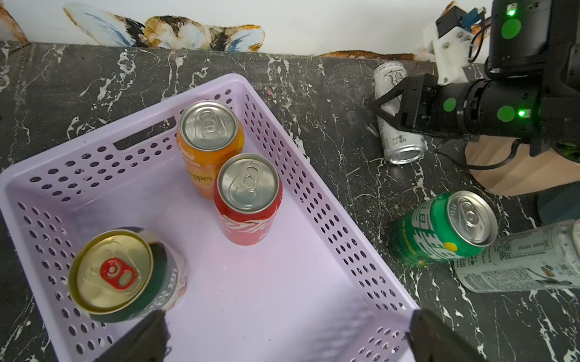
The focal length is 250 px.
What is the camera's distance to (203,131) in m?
0.24

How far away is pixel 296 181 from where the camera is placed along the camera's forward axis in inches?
12.39

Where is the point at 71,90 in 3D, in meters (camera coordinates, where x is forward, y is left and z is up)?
(0.361, 0.308, 0.119)

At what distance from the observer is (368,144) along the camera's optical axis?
41.1 centimetres

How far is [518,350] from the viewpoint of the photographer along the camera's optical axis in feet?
1.05

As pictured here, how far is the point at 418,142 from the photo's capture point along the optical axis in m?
0.37

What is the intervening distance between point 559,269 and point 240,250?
0.32 metres

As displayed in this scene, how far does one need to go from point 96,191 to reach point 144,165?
5.7cm

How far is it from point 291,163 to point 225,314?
0.577 feet

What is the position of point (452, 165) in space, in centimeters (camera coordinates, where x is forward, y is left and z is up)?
(42.3, -27.4, 2.4)

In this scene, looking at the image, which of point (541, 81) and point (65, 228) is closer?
point (541, 81)

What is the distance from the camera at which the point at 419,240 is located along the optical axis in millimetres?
282

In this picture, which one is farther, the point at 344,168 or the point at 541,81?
the point at 344,168

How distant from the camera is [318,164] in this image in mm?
380

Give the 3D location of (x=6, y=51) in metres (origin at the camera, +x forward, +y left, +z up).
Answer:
(0.368, 0.409, 0.175)

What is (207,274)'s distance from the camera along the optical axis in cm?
29.5

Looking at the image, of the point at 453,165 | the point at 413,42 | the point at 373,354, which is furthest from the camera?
the point at 413,42

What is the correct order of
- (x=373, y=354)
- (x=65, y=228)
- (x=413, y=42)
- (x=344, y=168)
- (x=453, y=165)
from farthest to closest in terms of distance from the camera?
(x=413, y=42) > (x=453, y=165) > (x=344, y=168) > (x=65, y=228) > (x=373, y=354)

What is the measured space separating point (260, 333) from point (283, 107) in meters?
0.30

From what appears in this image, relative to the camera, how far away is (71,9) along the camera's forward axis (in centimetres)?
37.4

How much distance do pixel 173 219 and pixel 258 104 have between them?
6.57 inches

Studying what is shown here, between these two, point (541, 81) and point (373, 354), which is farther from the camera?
point (373, 354)

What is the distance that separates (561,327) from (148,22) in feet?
2.41
